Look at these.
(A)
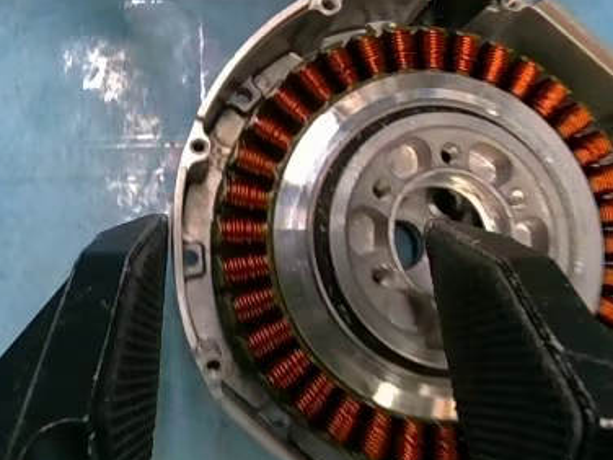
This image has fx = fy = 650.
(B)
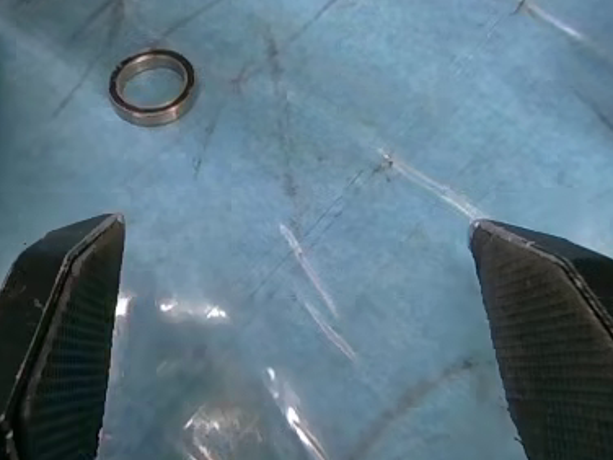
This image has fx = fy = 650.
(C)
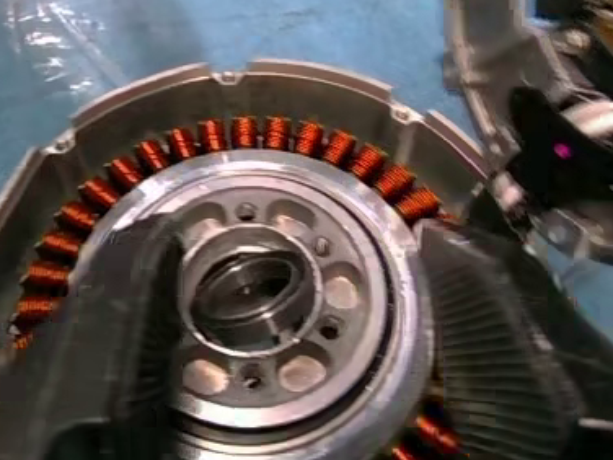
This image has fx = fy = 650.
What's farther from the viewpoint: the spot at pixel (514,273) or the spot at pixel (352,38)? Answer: The spot at pixel (352,38).
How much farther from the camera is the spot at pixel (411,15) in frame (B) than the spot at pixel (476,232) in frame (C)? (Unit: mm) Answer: 60mm.
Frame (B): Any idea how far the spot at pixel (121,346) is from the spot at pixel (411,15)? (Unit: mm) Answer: About 103mm.
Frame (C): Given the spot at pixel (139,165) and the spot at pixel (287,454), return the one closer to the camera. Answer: The spot at pixel (287,454).
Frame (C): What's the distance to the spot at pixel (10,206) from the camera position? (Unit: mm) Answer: About 98mm.
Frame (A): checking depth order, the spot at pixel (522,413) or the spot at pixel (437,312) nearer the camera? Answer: The spot at pixel (522,413).
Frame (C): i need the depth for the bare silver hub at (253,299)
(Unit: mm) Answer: About 103mm.
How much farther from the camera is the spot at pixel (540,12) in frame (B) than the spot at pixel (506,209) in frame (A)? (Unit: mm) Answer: 44mm.
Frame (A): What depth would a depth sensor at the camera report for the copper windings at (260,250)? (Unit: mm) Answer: About 111mm.
